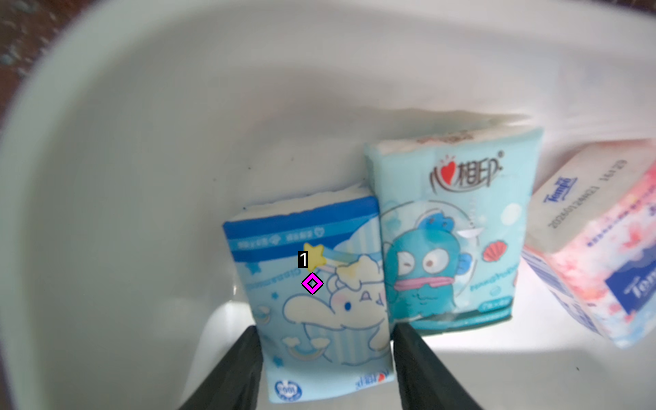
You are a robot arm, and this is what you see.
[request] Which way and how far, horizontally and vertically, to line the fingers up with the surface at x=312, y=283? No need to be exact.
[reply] 1 cm left / 3 cm up
